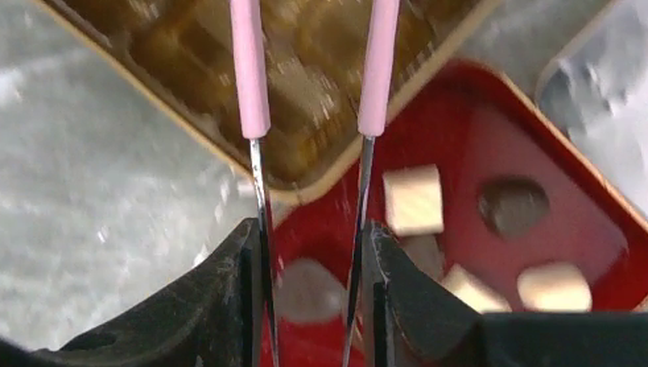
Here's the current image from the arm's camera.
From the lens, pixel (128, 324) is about 8.6cm away.
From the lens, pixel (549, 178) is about 28.5cm away.
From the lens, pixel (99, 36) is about 21.1cm away.
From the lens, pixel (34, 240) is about 28.8cm away.
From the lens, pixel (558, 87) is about 27.1cm away.
